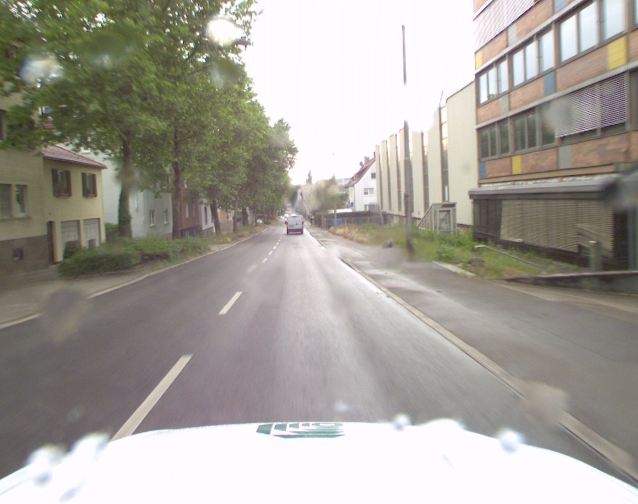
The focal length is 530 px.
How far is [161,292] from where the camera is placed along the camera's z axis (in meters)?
12.4

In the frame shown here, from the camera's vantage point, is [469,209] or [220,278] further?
[469,209]

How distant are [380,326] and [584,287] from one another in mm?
7896

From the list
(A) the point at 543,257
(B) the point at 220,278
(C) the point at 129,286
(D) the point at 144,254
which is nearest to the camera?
(C) the point at 129,286

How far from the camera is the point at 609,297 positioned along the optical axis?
1179cm

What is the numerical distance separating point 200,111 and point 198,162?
3.71 m

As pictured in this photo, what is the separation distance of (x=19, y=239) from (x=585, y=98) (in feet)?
77.6

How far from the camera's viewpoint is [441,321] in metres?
8.10

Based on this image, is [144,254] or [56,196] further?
[56,196]

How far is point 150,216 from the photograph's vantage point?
42.6 metres

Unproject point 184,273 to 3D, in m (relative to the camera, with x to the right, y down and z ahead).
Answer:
(-4.40, 0.69, 17.08)

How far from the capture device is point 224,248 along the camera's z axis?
34.2 m

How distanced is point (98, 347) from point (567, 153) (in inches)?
846

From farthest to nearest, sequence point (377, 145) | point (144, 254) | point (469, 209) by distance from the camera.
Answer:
point (377, 145), point (469, 209), point (144, 254)

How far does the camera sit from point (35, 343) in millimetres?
7020

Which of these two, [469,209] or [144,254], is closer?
[144,254]

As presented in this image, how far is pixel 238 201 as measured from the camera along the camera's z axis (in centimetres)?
5934

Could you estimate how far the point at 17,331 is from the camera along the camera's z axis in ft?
25.7

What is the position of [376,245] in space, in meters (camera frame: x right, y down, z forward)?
(3.08, -0.36, 29.31)

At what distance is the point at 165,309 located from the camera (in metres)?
9.72

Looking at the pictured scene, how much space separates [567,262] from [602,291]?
9.09 metres

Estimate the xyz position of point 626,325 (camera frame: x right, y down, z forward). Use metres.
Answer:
(4.07, 0.94, 7.36)

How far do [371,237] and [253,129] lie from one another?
14.7m
